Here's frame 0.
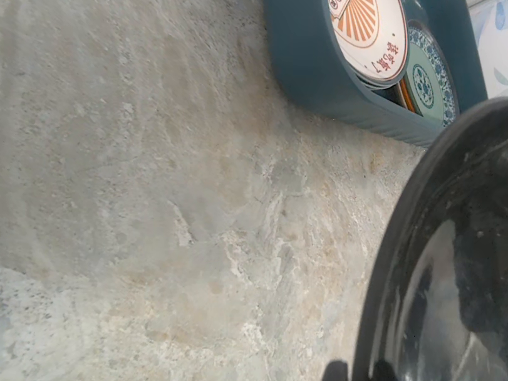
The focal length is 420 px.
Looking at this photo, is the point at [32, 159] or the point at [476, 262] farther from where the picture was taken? point at [32, 159]
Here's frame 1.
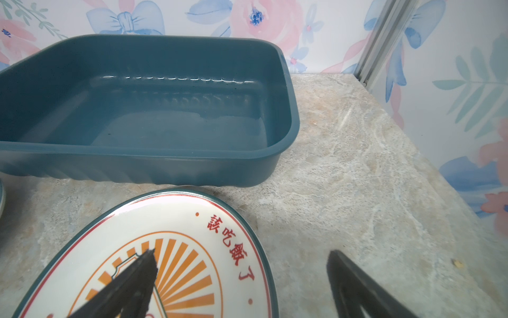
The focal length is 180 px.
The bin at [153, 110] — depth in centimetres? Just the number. 28.0
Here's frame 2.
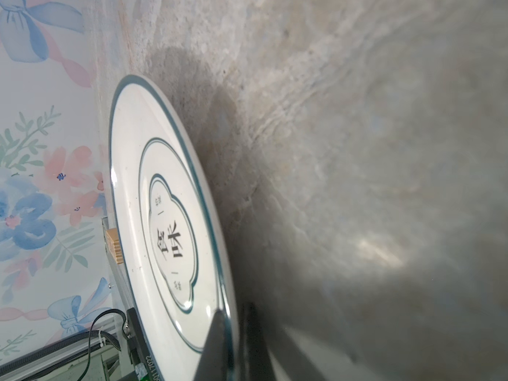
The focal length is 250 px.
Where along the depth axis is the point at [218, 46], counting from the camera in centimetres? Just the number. 8.6
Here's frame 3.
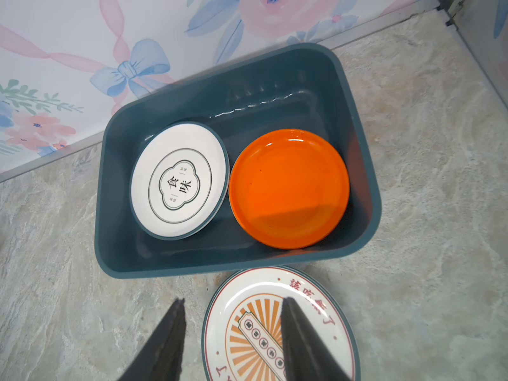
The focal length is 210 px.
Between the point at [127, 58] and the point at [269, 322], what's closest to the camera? point at [269, 322]
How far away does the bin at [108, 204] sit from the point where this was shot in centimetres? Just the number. 29.6
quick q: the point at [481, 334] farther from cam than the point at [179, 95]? no
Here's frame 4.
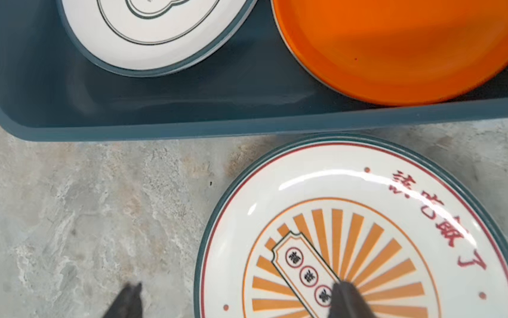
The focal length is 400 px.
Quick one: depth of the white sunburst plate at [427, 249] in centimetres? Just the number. 24.9
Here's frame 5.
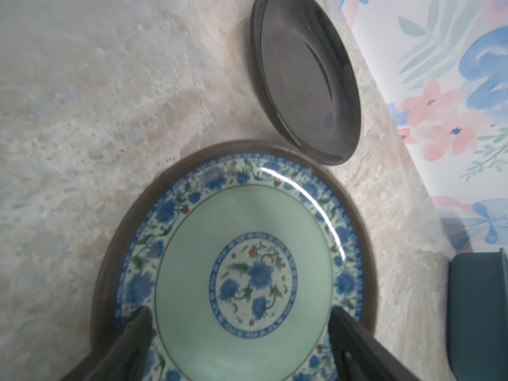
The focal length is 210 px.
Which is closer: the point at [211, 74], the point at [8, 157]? point at [8, 157]
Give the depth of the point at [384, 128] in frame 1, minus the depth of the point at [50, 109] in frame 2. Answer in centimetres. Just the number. -7.3
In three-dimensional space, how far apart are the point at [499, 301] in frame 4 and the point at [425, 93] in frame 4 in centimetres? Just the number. 10.6
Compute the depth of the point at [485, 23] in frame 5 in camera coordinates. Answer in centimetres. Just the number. 28.8
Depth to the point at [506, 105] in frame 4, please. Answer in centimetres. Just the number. 17.6
